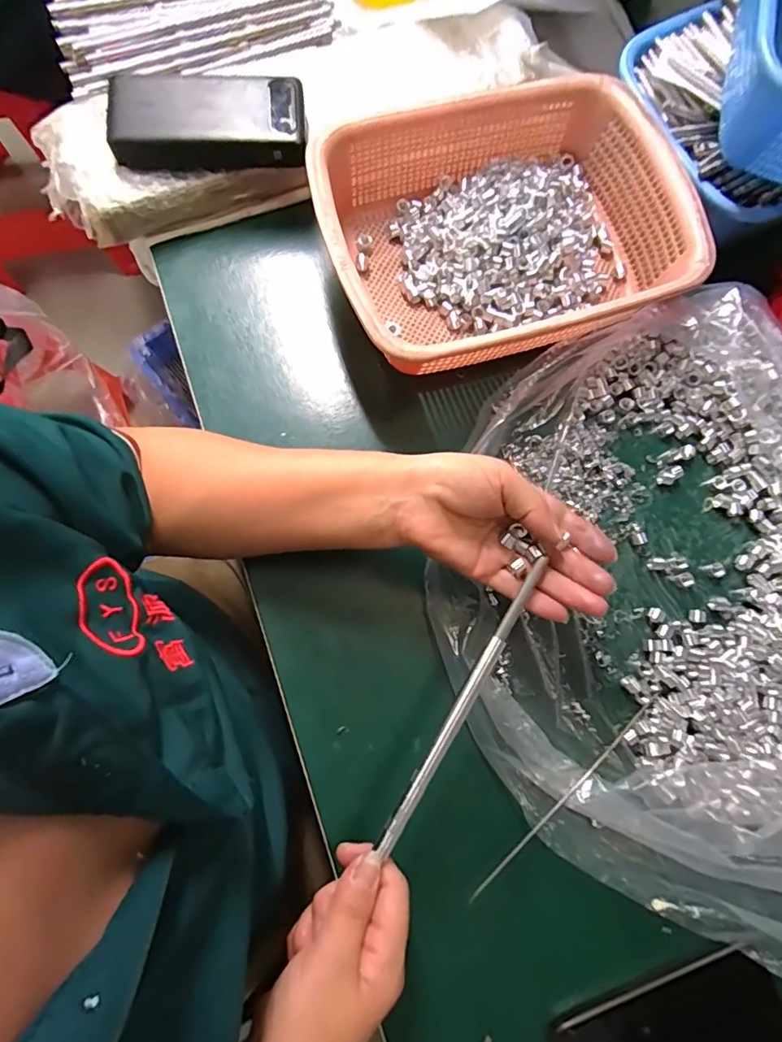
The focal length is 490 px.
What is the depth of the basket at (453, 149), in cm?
40.3
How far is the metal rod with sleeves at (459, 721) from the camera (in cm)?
31.6
